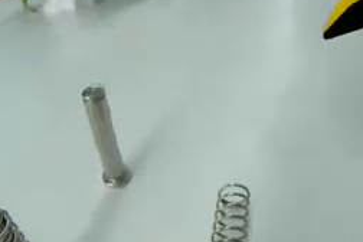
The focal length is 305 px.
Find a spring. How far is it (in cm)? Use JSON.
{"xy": [229, 235], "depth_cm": 14.0}
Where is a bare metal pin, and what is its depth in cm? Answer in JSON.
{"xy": [101, 137], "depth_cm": 14.7}
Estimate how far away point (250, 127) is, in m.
0.210
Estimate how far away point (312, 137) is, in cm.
20.1
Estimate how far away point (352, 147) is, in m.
0.192
